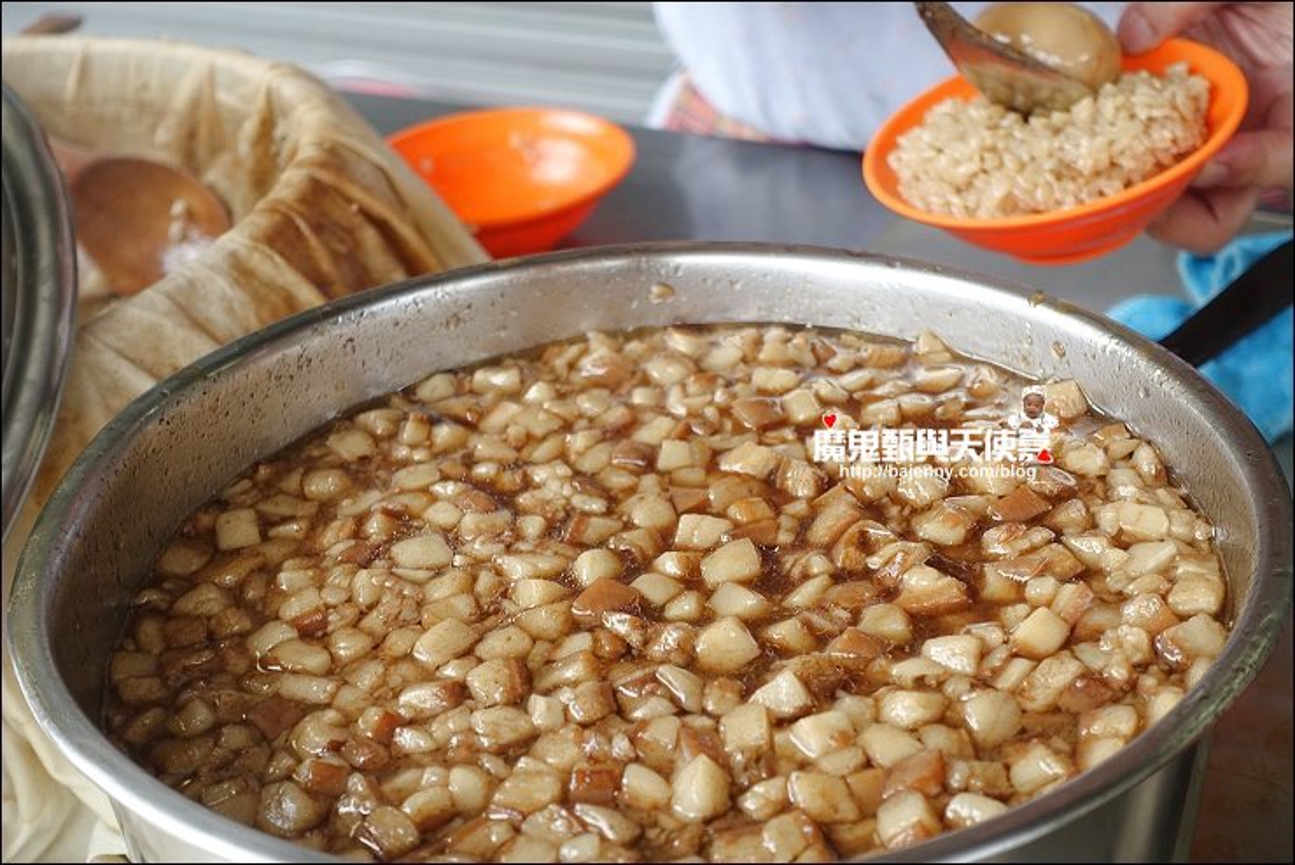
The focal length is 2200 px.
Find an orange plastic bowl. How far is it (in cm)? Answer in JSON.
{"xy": [1084, 218], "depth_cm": 72.5}
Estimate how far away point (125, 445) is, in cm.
59.6
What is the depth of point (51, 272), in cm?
67.2
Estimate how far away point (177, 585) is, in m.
0.616
